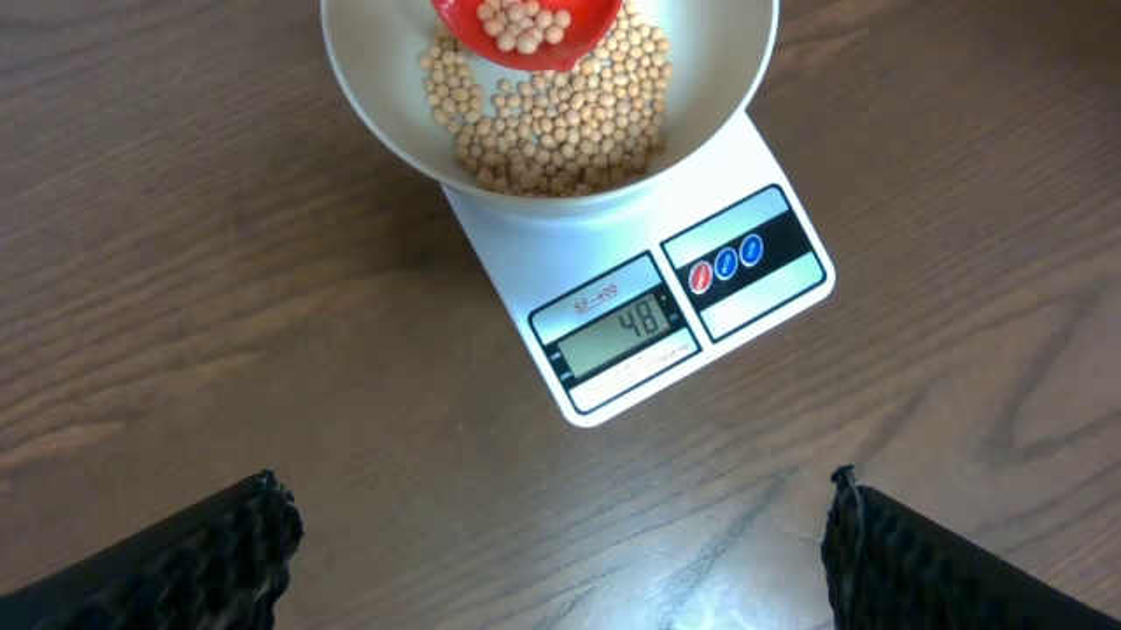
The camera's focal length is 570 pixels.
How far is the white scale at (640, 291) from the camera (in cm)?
28.0
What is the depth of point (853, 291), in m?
0.291
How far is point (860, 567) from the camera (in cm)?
8.9
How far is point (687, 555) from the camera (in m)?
0.272
